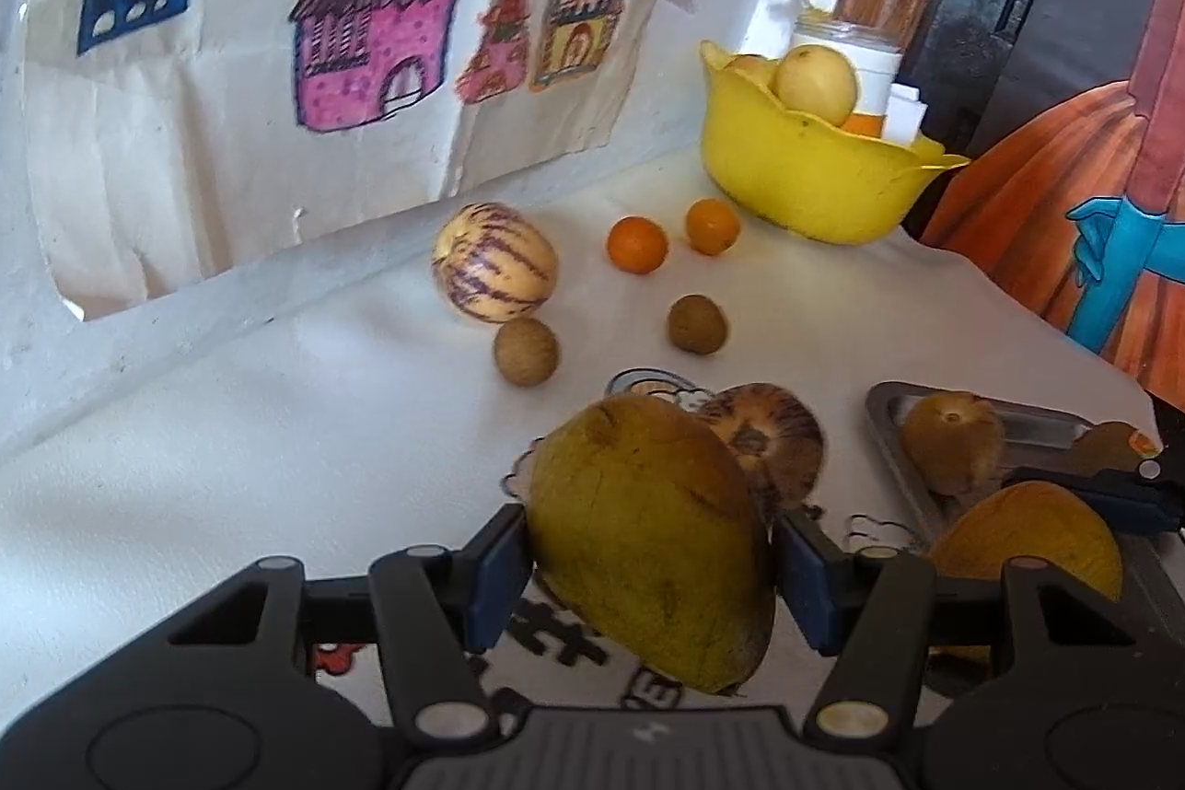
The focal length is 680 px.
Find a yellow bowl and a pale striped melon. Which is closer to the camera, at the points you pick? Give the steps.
Yellow bowl: pixel (821, 181), depth ≈ 44.3 cm
Pale striped melon: pixel (494, 264), depth ≈ 26.3 cm
Comparison: 26.3 < 44.3
Closer to the camera: pale striped melon
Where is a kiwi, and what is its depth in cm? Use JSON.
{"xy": [955, 431], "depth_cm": 27.8}
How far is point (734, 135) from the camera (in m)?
0.463
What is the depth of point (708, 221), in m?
0.411
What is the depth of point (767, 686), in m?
0.187
